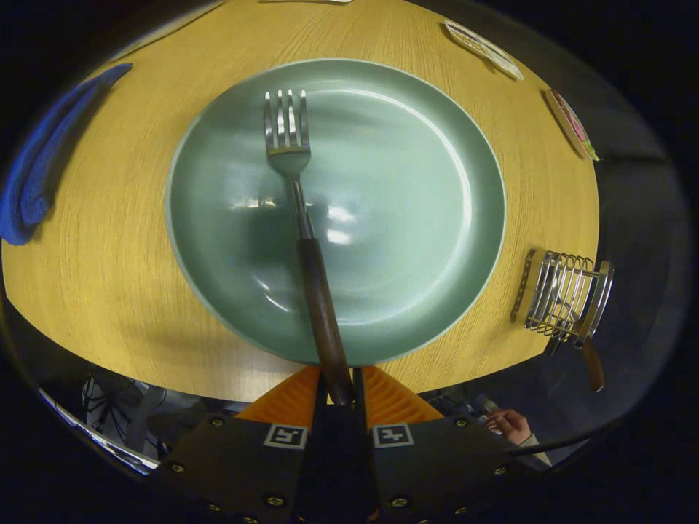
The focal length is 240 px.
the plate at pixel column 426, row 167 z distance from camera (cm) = 14.7
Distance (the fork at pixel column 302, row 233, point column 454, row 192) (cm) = 11.8
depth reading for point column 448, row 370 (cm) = 20.2
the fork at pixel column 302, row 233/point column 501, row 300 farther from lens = point column 501, row 300
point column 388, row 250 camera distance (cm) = 15.2
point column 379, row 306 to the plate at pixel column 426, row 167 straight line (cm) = 11.6
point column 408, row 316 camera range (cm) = 15.8
